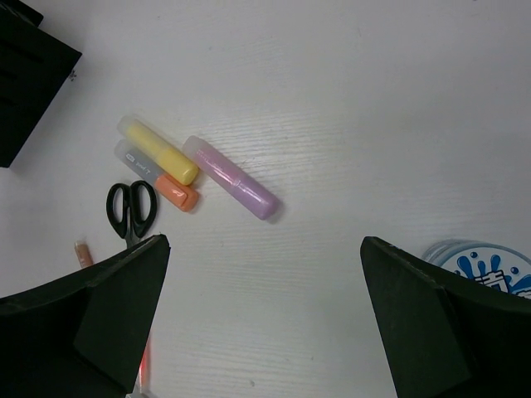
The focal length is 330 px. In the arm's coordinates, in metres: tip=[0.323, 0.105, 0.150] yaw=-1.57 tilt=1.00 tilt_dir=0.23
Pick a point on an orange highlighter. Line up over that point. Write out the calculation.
Orange highlighter: pixel (181, 195)
Going straight down, the gripper lands at: (321, 237)
Error right in the image ≈ -0.134 m
Error up in the image ≈ 0.041 m
Image right, in the arm's axes = (cos(yaw), sin(yaw)) = (cos(-1.57), sin(-1.57)) = (0.001, -1.000)
Image up, in the arm's axes = (-sin(yaw), cos(yaw)) = (1.000, 0.001)
Move = error right × image right + error up × image up = -0.134 × (0.001, -1.000) + 0.041 × (1.000, 0.001) = (0.041, 0.134) m
Target = tip + move = (0.323, 0.105) + (0.041, 0.134) = (0.364, 0.239) m
Distance to move = √(0.041² + 0.134²) = 0.140 m
Lined up before the move (within 0.02 m)? 0.140 ≥ 0.02, so no
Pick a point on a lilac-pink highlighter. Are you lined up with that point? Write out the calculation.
Lilac-pink highlighter: pixel (262, 203)
Going straight down, the gripper lands at: (321, 237)
Error right in the image ≈ -0.049 m
Error up in the image ≈ 0.030 m
Image right, in the arm's axes = (cos(yaw), sin(yaw)) = (cos(-1.57), sin(-1.57)) = (0.001, -1.000)
Image up, in the arm's axes = (-sin(yaw), cos(yaw)) = (1.000, 0.001)
Move = error right × image right + error up × image up = -0.049 × (0.001, -1.000) + 0.030 × (1.000, 0.001) = (0.030, 0.049) m
Target = tip + move = (0.323, 0.105) + (0.030, 0.049) = (0.353, 0.154) m
Distance to move = √(0.030² + 0.049²) = 0.057 m
Lined up (within 0.02 m)? 0.057 ≥ 0.02, so no
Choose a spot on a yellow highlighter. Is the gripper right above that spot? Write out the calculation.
Yellow highlighter: pixel (141, 136)
Going straight down, the gripper lands at: (321, 237)
Error right in the image ≈ -0.187 m
Error up in the image ≈ 0.107 m
Image right, in the arm's axes = (cos(yaw), sin(yaw)) = (cos(-1.57), sin(-1.57)) = (0.001, -1.000)
Image up, in the arm's axes = (-sin(yaw), cos(yaw)) = (1.000, 0.001)
Move = error right × image right + error up × image up = -0.187 × (0.001, -1.000) + 0.107 × (1.000, 0.001) = (0.107, 0.187) m
Target = tip + move = (0.323, 0.105) + (0.107, 0.187) = (0.430, 0.292) m
Distance to move = √(0.107² + 0.187²) = 0.215 m
Lined up (within 0.02 m)? 0.215 ≥ 0.02, so no
